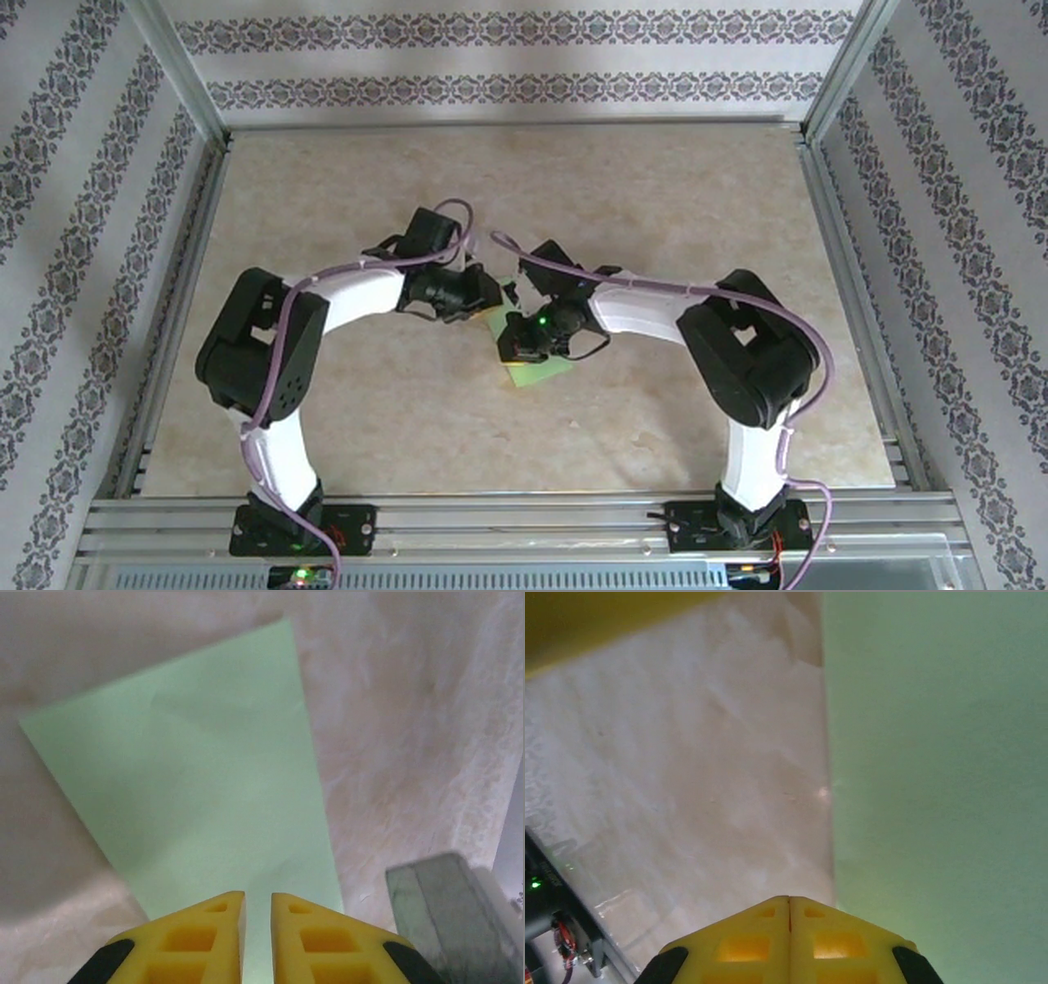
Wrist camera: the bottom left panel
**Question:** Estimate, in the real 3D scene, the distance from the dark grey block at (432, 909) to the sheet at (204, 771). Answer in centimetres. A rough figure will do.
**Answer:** 8 centimetres.

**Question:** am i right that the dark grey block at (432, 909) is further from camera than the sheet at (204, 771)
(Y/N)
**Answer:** N.

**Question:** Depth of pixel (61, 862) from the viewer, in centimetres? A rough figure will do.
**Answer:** 9 centimetres.

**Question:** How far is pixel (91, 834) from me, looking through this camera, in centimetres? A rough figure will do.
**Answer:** 9 centimetres.

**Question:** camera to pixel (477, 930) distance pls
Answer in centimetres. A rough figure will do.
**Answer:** 7 centimetres.

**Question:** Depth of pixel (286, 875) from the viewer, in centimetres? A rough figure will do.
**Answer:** 16 centimetres.

